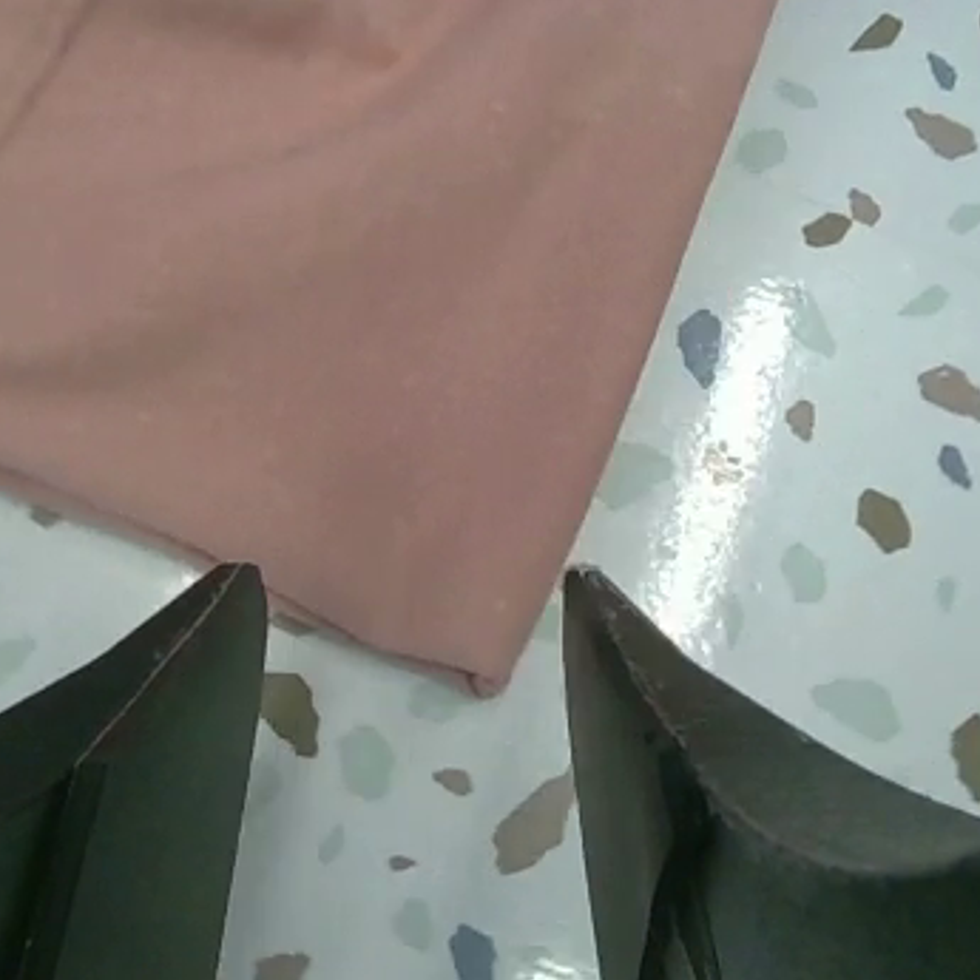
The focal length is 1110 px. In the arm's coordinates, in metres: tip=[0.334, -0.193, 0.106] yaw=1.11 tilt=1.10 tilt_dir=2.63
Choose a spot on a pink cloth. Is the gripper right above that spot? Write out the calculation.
Pink cloth: at (217, 171)
Going straight down, the gripper lands at: (377, 631)
Error right in the picture ≈ -0.041 m
Error up in the picture ≈ 0.107 m
Picture right, in the arm's axes = (cos(yaw), sin(yaw)) = (cos(1.11), sin(1.11)) = (0.445, 0.896)
Picture up, in the arm's axes = (-sin(yaw), cos(yaw)) = (-0.896, 0.445)
Move = error right × picture right + error up × picture up = -0.041 × (0.445, 0.896) + 0.107 × (-0.896, 0.445) = (-0.114, 0.011) m
Target = tip + move = (0.334, -0.193) + (-0.114, 0.011) = (0.220, -0.182) m
Length of the move = √((-0.114)² + 0.011²) = 0.115 m
Lined up (within 0.02 m)? 0.115 ≥ 0.02, so no
